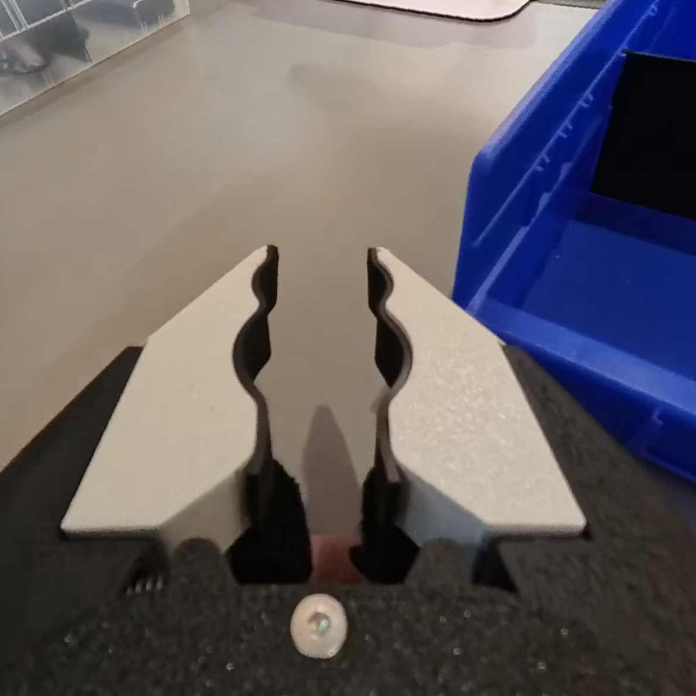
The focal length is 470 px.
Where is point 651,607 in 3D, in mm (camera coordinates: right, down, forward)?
(35, 29, 60)

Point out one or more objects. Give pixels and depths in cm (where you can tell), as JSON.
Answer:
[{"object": "grey table", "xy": [129, 192], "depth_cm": 30.2}, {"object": "clear bin", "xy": [7, 9]}]

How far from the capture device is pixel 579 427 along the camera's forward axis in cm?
8.0

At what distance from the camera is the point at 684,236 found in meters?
0.237

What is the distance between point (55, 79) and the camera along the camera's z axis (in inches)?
15.77

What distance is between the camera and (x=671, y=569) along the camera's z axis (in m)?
0.063

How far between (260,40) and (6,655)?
1.627 feet

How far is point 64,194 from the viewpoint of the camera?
1.006ft

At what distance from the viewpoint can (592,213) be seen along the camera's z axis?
251 millimetres

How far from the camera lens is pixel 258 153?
315 millimetres

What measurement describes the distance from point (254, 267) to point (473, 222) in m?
0.067

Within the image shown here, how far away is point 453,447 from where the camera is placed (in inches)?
3.01

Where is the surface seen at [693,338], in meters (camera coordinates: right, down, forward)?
(0.144, -0.007, 0.206)

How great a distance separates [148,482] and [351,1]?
54.4cm
